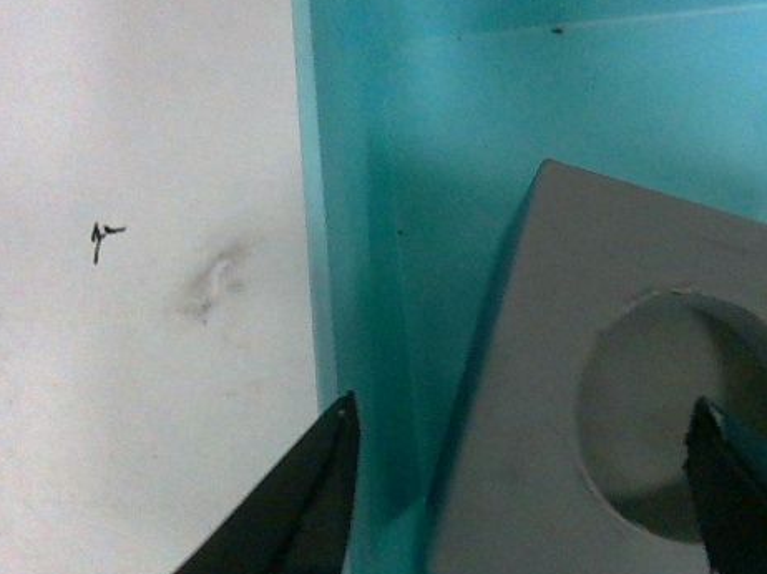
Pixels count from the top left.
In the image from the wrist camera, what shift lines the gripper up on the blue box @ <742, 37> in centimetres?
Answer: 10.1 cm to the right; 1.9 cm up
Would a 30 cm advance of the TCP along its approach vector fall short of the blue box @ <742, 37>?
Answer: no
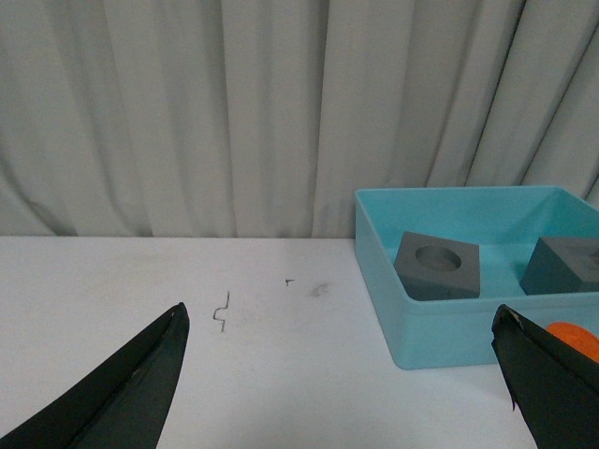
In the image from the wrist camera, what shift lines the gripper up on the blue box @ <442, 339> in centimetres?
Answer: 13.0 cm to the right; 20.3 cm down
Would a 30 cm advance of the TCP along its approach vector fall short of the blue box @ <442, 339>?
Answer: no
